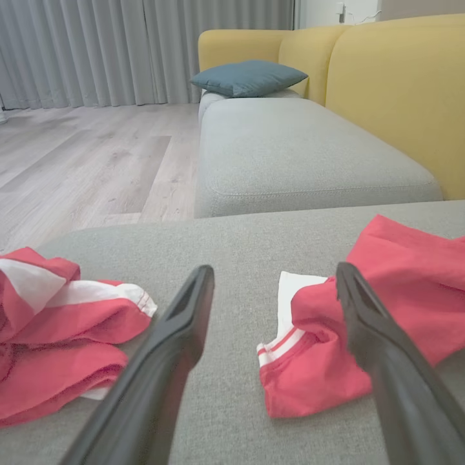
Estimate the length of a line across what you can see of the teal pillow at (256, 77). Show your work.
Physical size ≈ 64.2 cm
Endpoints: (191, 81), (306, 75)
Size in the image = √((306 - 191)² + (81 - 75)²) = 115 px
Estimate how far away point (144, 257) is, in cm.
38.5
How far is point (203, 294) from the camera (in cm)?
9.2
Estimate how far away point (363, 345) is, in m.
0.08
